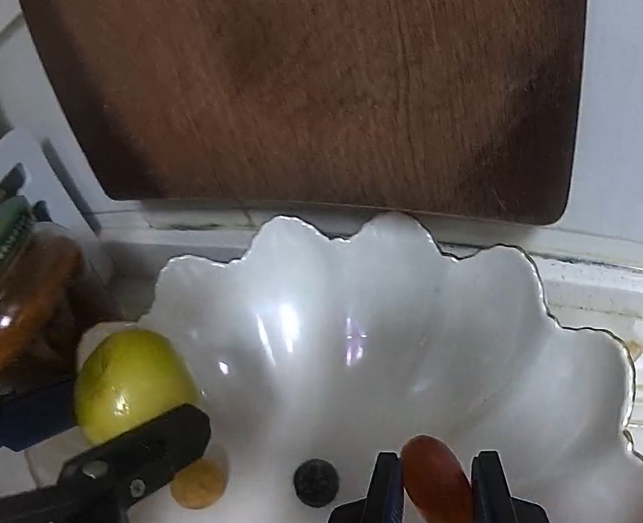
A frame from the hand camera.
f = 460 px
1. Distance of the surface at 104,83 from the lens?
20.9 cm.
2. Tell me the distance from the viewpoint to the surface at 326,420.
22.5 cm.
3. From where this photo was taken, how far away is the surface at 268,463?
21.6 cm.
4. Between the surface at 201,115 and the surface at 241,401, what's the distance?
14.7 cm.
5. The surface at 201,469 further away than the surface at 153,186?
No.
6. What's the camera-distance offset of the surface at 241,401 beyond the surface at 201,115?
4.1 cm.
